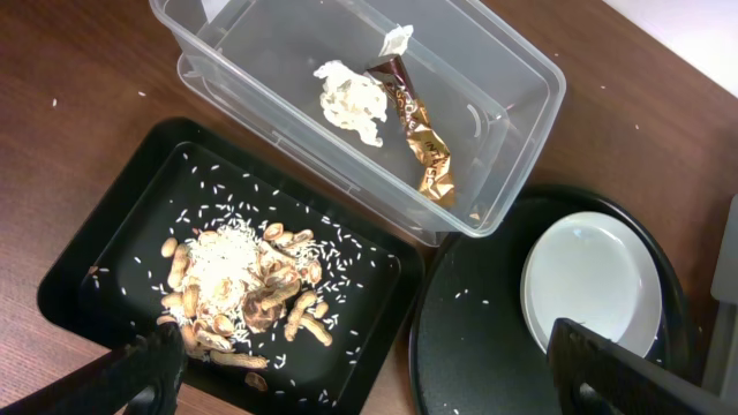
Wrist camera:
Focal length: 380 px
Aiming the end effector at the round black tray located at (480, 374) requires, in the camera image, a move down.
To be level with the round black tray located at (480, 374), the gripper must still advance 207 millimeters.
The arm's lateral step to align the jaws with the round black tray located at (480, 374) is 117 millimeters right.
